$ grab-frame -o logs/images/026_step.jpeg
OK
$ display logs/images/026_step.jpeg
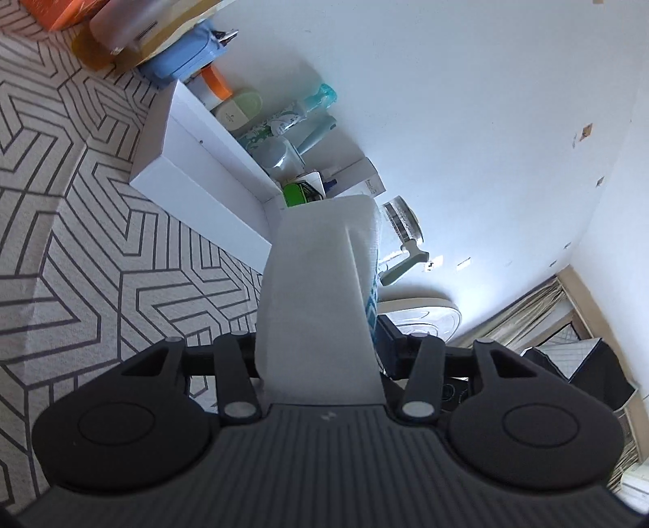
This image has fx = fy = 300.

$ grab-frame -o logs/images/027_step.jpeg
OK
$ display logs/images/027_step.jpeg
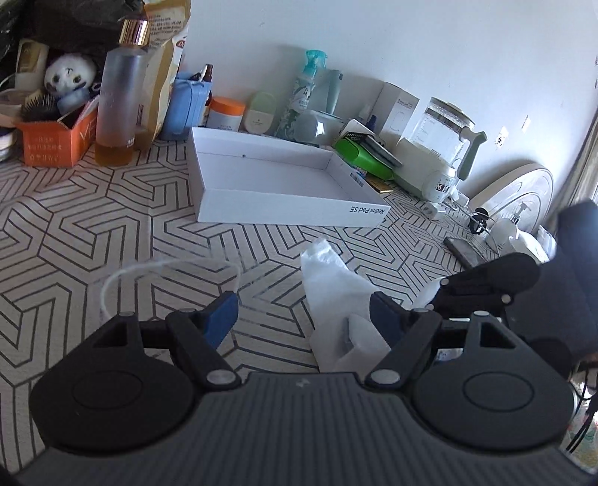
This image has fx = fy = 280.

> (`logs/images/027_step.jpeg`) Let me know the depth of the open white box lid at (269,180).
0.410 meters
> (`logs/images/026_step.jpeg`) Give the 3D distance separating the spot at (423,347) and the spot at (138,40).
0.362 meters
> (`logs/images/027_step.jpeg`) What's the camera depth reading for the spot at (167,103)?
0.327 meters
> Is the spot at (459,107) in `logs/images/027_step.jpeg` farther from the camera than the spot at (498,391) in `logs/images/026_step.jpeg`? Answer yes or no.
yes
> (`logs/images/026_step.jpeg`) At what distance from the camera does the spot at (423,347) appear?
0.091 meters
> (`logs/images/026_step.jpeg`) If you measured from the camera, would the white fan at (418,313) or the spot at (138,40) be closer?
the spot at (138,40)
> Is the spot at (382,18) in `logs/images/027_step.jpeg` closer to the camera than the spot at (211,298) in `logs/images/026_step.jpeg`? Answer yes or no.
no
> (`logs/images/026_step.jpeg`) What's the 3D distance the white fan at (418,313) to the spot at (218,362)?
1.432 meters
